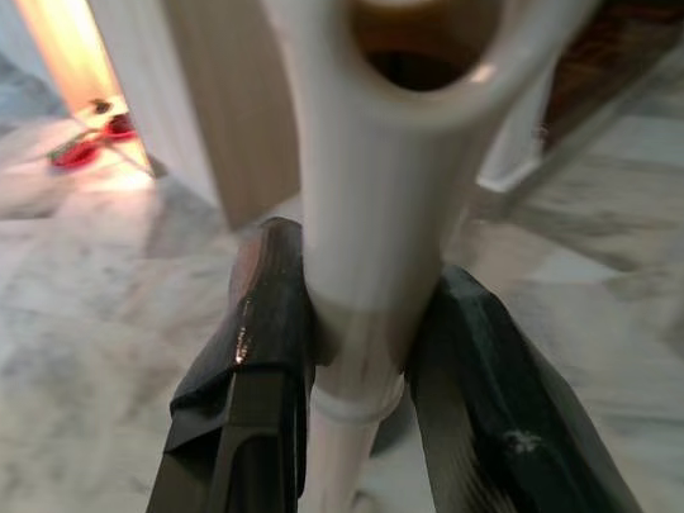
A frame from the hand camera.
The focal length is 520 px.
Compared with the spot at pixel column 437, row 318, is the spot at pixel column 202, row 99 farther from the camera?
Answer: Yes.
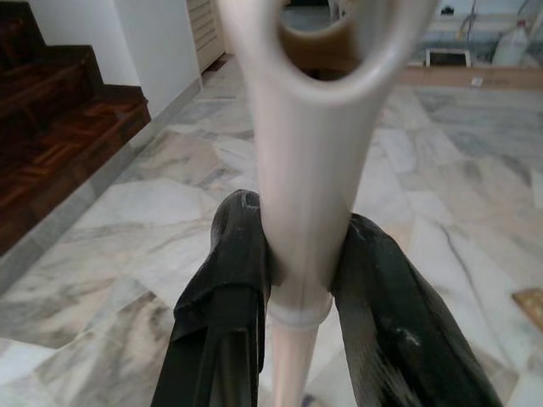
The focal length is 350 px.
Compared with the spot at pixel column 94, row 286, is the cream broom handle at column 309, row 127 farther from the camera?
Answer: No.
